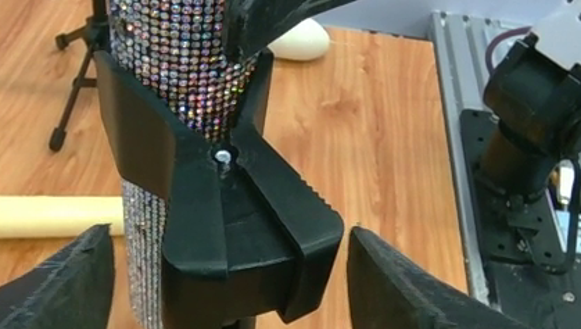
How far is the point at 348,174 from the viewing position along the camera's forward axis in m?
0.586

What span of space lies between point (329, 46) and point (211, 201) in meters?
0.638

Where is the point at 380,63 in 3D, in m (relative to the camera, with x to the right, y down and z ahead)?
(0.105, -0.121, 0.729)

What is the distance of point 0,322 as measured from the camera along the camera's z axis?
0.266ft

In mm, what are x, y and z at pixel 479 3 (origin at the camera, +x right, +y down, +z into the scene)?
(246, -212, 815)

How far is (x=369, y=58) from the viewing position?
73.2 centimetres

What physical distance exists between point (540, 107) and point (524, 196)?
0.110 m

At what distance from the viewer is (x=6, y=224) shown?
451mm

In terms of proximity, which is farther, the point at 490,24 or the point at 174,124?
the point at 490,24

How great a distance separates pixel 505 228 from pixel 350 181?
0.144 metres

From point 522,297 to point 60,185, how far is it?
40.7 centimetres

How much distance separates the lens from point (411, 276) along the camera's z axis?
112 mm

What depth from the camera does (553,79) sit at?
495mm

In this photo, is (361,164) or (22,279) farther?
(361,164)

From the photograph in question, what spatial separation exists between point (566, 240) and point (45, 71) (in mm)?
545

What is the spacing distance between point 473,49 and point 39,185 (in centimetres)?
54.3

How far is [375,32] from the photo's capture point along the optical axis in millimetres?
849

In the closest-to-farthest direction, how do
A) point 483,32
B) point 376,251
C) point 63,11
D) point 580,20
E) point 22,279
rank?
point 22,279 → point 376,251 → point 580,20 → point 63,11 → point 483,32

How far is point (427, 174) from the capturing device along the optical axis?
602mm

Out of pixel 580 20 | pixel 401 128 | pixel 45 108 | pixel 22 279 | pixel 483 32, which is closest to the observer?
pixel 22 279

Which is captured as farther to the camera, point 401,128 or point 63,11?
point 63,11

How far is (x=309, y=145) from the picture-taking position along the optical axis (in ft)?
1.995

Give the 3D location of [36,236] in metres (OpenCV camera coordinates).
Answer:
(-0.206, 0.059, 0.469)
